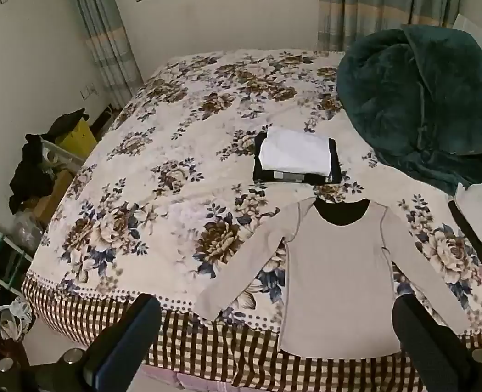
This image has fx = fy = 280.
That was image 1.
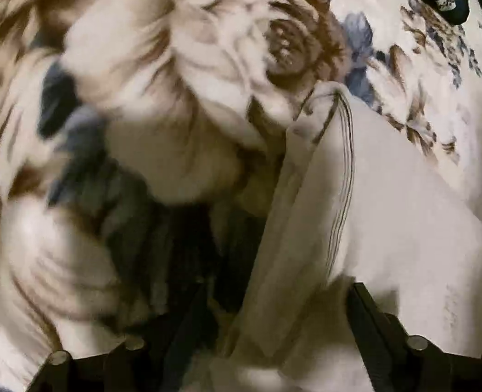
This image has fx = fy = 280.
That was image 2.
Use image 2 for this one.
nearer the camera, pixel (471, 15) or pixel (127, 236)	pixel (127, 236)
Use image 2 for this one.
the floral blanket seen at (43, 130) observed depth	10 centimeters
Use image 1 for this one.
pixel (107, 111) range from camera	253 centimeters
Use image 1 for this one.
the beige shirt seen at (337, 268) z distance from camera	74 centimeters
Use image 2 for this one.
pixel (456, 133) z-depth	23 centimeters
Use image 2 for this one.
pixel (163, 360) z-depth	7 centimeters
